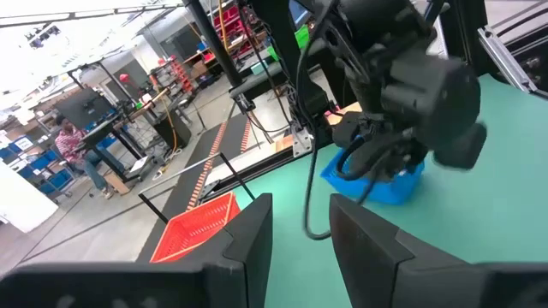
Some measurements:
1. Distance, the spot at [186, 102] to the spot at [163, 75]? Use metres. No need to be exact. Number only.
0.56
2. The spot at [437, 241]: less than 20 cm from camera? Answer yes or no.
no
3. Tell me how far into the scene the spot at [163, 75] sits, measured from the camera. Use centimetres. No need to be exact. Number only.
460
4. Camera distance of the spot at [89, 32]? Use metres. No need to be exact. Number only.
4.10
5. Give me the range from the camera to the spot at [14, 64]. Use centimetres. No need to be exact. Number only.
379
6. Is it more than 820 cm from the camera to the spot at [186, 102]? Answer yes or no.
no
